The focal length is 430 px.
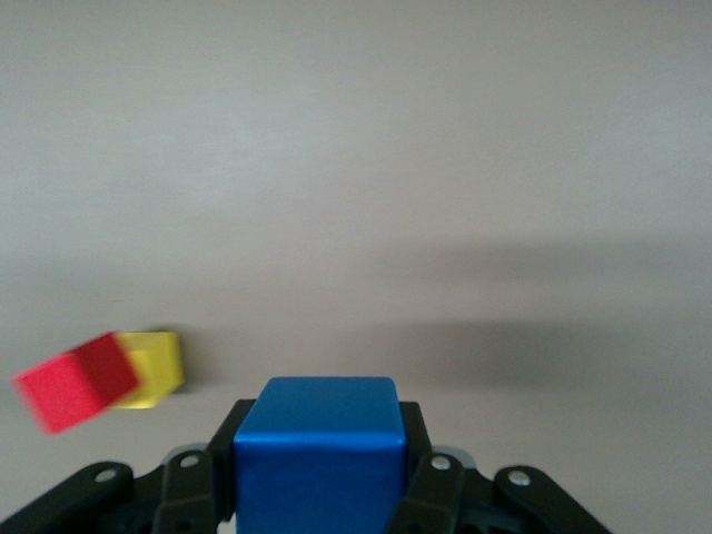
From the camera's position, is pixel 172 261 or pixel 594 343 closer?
pixel 594 343

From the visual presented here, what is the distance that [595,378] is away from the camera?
348 millimetres

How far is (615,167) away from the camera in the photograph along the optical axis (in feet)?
1.042

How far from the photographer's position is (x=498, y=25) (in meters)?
0.309

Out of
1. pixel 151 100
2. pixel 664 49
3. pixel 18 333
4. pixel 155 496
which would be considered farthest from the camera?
pixel 18 333

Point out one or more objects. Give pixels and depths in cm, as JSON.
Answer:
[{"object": "blue block", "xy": [317, 455], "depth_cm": 11.8}]

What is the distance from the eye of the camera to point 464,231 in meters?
0.338

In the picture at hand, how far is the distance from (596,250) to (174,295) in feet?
1.143

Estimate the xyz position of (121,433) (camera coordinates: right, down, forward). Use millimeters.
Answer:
(-224, 156, 403)

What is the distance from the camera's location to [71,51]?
1.130ft

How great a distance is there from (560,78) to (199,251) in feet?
1.024

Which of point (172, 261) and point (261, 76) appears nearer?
point (261, 76)

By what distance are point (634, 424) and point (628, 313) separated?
0.316 ft

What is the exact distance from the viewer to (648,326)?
1.101 feet

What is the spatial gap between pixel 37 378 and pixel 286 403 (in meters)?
0.243

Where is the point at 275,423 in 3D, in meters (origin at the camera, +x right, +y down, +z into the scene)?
(-0.025, 0.046, 0.127)

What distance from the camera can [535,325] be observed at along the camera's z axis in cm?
34.5

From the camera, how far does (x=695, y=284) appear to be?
1.070 feet
